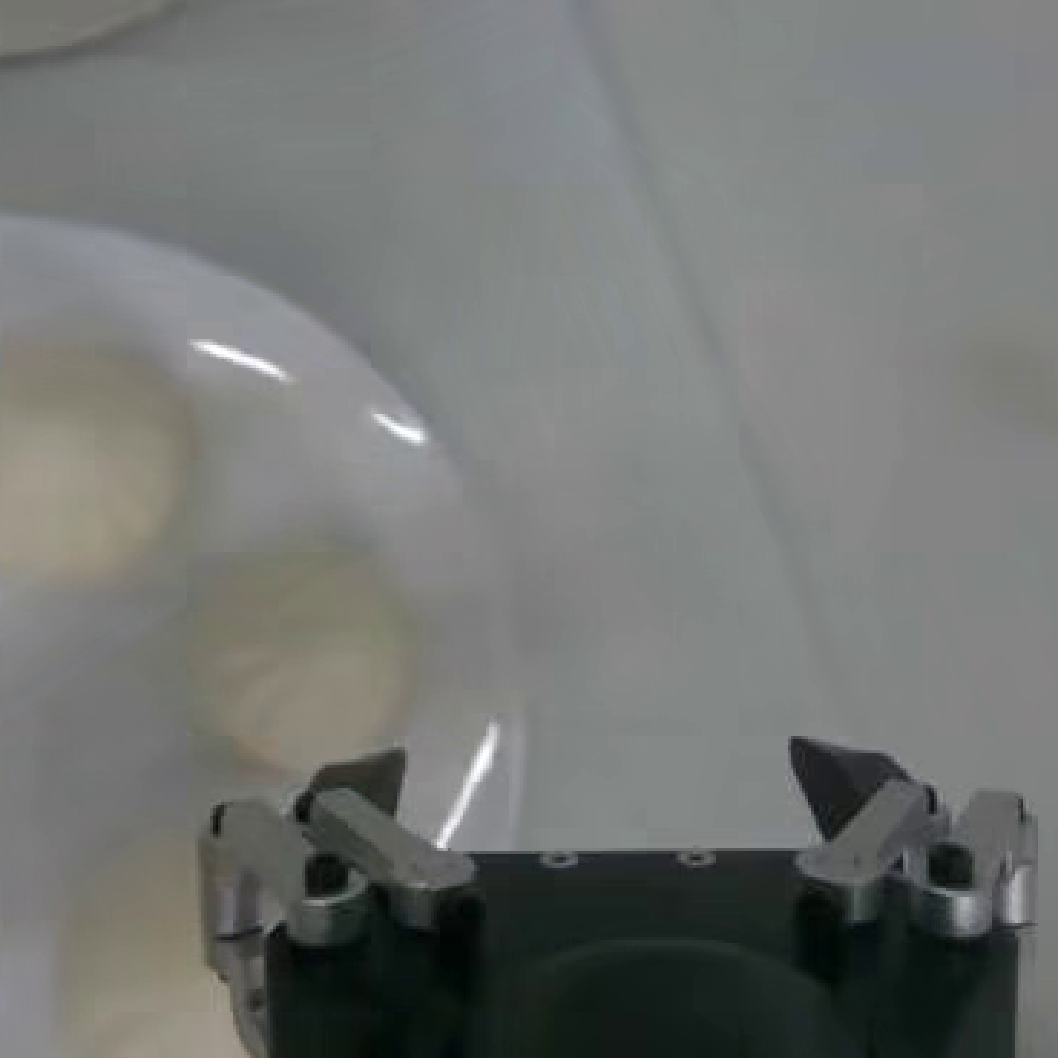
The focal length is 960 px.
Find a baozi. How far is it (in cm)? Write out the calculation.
Position in the image: (56, 461)
Edge pixels: (31, 579), (81, 343)
Span in the image = √((81 - 31)² + (579 - 343)²) = 241 px
Physical span ≈ 8.2 cm
Distance = focal length · physical span / span in the image = 960 · 8.2 / 241 = 32.7 cm
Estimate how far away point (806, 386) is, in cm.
46.2
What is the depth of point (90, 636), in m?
0.309
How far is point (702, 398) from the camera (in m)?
0.487
